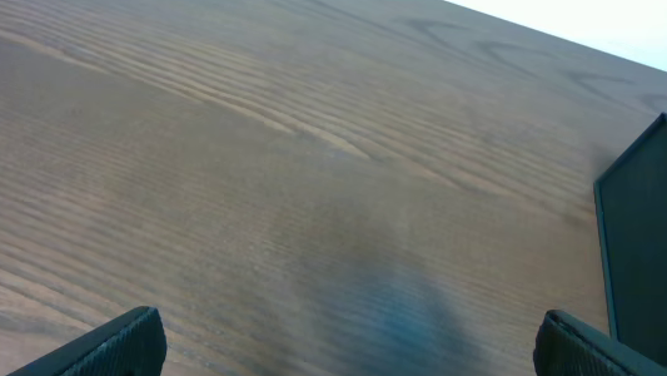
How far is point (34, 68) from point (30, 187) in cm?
12.4

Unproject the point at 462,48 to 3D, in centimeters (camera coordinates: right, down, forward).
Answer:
(15.0, -16.2, 46.6)

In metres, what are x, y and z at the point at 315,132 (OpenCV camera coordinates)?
(-0.014, -0.045, 0.327)

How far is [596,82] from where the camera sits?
0.473 m

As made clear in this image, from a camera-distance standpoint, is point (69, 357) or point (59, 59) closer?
point (69, 357)

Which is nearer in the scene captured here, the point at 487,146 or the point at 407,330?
the point at 407,330

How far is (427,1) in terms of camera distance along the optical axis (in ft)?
1.750

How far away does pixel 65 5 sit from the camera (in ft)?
1.245

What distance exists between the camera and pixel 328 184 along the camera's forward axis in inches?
11.51

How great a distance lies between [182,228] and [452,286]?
17.2 cm

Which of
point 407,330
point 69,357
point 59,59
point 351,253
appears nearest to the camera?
point 69,357

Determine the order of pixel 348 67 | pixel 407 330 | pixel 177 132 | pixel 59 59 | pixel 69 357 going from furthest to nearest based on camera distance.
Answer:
pixel 348 67 → pixel 59 59 → pixel 177 132 → pixel 407 330 → pixel 69 357

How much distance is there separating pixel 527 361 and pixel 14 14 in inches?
18.89

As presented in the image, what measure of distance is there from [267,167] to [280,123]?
4.9 centimetres

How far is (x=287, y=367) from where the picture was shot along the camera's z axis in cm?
20.8

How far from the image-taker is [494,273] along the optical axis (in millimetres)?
267

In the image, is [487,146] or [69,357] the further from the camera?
[487,146]

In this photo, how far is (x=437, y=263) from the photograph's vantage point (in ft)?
0.868

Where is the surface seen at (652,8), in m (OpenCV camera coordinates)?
(0.405, -0.228, 0.496)

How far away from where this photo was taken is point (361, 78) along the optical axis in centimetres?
38.8

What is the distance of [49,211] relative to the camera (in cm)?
24.2

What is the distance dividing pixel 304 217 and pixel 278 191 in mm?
28

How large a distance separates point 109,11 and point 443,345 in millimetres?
406
